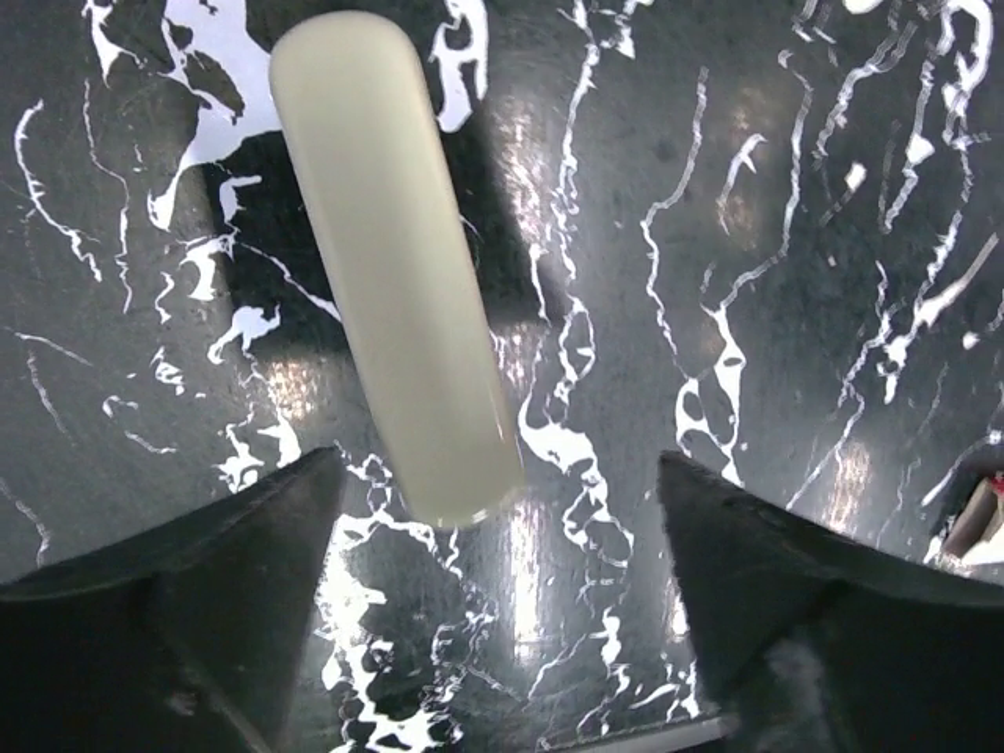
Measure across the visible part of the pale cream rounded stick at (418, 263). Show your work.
Actual size ≈ 2.7 cm
Endpoints: (331, 287), (467, 250)
Size in pixels = √((467 − 331)² + (287 − 250)²) = 141 px
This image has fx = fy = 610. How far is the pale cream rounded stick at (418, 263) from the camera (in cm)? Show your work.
Depth = focal length × actual size ÷ size in pixels = 610 × 2.7 ÷ 141 = 11.7 cm
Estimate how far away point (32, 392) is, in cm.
15.9
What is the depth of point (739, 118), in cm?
16.6
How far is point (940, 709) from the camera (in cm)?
5.8
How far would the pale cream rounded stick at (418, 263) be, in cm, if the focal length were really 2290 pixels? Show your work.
Depth = focal length × actual size ÷ size in pixels = 2290 × 2.7 ÷ 141 = 43.9 cm
